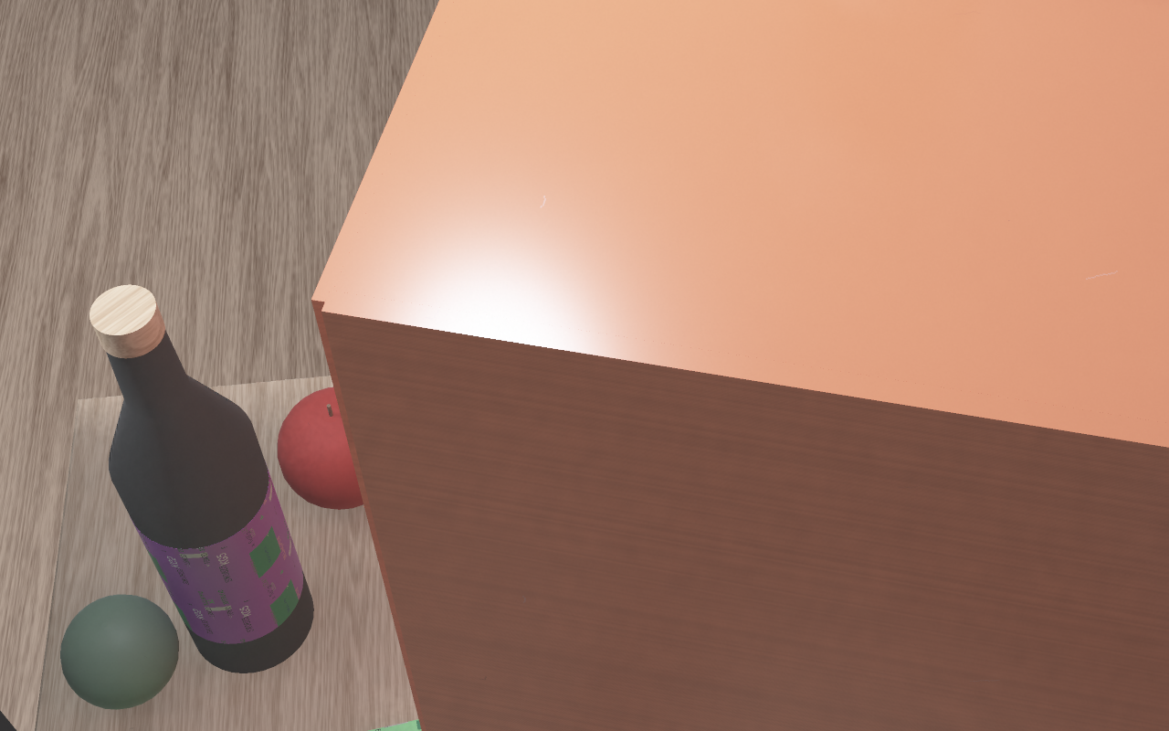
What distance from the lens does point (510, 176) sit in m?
0.34

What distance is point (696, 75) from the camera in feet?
1.19

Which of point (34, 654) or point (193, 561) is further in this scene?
point (34, 654)

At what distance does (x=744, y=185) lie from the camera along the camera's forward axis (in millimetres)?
339

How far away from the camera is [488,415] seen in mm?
335

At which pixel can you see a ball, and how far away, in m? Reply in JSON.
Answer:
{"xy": [120, 651], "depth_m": 0.808}

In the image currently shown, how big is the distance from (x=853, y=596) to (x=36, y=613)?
164.9 cm

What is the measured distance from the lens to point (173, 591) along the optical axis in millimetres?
799

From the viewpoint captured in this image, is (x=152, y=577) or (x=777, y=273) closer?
(x=777, y=273)

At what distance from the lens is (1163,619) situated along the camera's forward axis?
1.126 ft

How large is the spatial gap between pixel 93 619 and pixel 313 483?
0.15m

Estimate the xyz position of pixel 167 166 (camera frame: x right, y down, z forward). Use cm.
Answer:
(-67.0, -31.9, 228.8)

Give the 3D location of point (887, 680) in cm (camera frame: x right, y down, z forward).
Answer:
(8.5, 8.8, 39.8)

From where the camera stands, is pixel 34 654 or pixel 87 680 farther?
pixel 34 654

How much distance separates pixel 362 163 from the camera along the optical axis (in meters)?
2.29

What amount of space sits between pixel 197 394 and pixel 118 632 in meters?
0.19

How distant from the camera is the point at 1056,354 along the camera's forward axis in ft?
1.01

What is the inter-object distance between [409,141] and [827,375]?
0.394 feet
